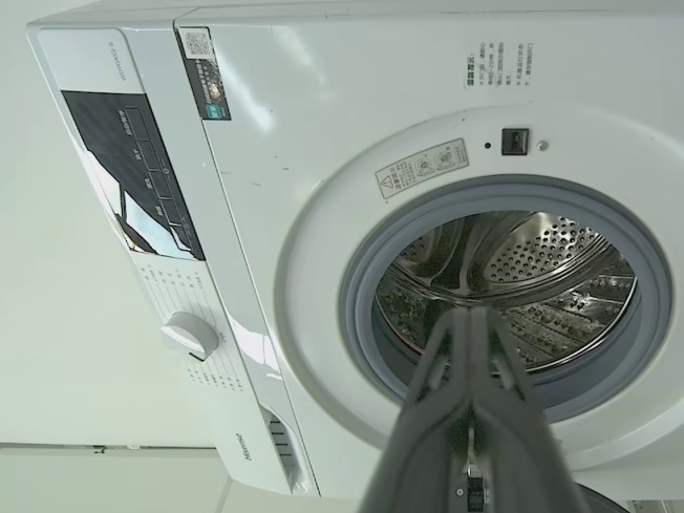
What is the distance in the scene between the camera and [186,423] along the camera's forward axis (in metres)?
1.506

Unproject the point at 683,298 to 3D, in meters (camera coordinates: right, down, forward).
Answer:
(0.332, 0.039, 0.452)

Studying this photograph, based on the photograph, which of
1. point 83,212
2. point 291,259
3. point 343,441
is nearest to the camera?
point 291,259

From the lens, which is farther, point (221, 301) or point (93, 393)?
point (93, 393)

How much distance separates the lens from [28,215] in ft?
4.066

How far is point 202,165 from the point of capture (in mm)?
465

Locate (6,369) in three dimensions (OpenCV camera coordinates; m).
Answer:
(-0.859, 0.300, 1.530)

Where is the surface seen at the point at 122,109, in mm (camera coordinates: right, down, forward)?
(-168, -114, 459)

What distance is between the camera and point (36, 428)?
1654mm

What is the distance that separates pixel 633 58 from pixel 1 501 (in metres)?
1.820

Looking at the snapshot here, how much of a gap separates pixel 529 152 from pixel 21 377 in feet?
5.086

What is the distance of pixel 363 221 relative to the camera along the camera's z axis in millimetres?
480

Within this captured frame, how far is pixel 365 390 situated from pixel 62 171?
85.3cm

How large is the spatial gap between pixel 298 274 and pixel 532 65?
11.23 inches

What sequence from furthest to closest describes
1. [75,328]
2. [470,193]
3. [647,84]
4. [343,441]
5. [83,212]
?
[75,328] > [83,212] > [343,441] > [470,193] > [647,84]

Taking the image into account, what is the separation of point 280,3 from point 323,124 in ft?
0.306

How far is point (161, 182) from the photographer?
19.25 inches

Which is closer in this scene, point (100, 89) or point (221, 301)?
point (100, 89)

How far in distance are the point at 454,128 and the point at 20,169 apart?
104.8 centimetres

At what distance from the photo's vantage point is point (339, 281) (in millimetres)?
521

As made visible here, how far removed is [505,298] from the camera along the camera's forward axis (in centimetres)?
83.8

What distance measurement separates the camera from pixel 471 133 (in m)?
0.413

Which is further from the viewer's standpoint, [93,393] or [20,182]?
[93,393]
